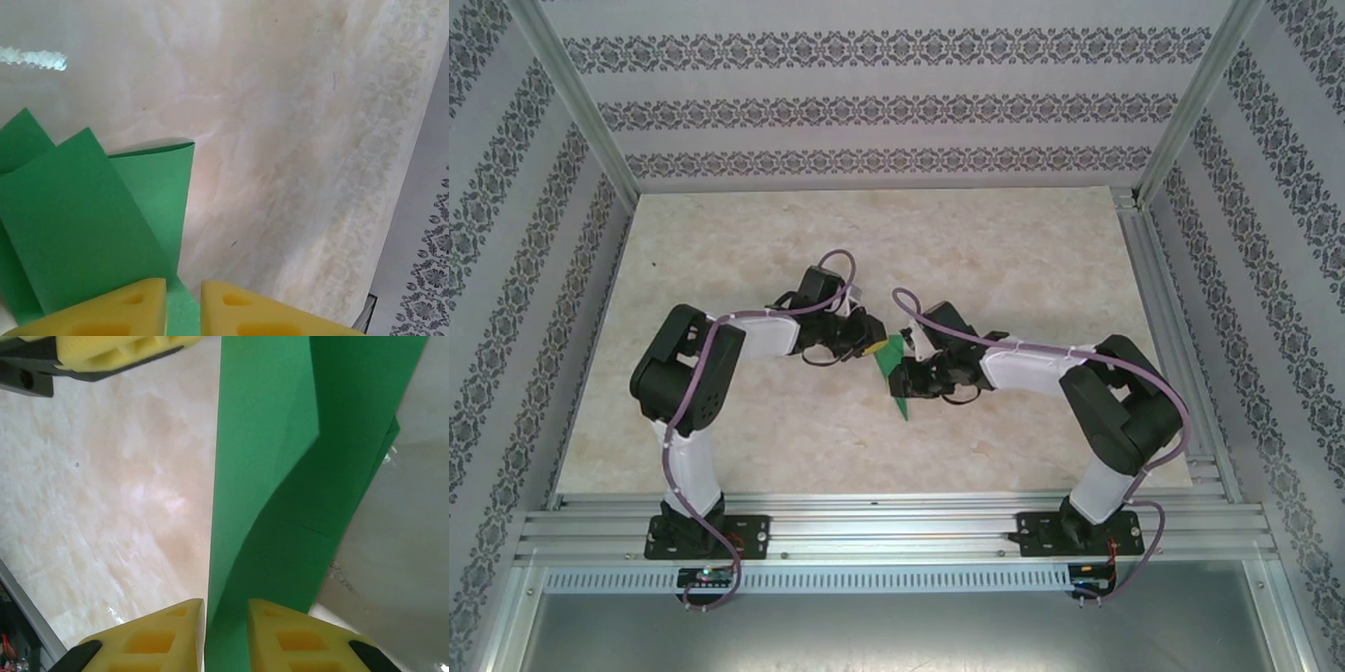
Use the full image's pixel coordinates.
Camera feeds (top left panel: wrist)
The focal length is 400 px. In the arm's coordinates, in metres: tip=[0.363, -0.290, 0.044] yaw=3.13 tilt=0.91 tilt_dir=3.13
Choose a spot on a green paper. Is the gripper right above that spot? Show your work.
Green paper: at (77, 221)
Where the gripper would land: (173, 291)
Gap right in the image: about -0.013 m
Gap up in the image: about 0.021 m
Image right, in the arm's axes = (cos(yaw), sin(yaw)) = (cos(3.13), sin(3.13)) = (-1.000, 0.012)
Image up, in the arm's axes = (-sin(yaw), cos(yaw)) = (-0.012, -1.000)
Move = gap right * image right + gap up * image up = -0.013 * (-1.000, 0.012) + 0.021 * (-0.012, -1.000) = (0.013, -0.021) m
Target = tip + move = (0.363, -0.290) + (0.013, -0.021) = (0.376, -0.311) m
Distance to move = sqrt(0.013^2 + (-0.021)^2) = 0.025 m
Lined up (within 0.02 m)? 0.025 >= 0.02, so no
